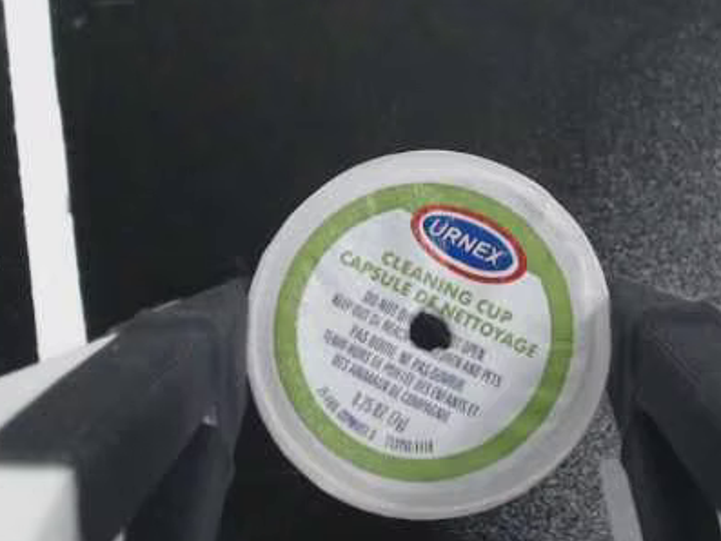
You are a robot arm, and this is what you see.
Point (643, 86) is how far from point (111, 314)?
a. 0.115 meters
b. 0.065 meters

a

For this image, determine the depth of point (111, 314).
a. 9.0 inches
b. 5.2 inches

a

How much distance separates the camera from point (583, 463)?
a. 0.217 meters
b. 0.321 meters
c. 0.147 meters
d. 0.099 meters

a

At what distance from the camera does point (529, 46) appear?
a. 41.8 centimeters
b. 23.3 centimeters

b

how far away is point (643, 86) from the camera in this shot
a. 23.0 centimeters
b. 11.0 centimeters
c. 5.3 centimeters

a

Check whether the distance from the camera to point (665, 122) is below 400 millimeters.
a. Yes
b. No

a

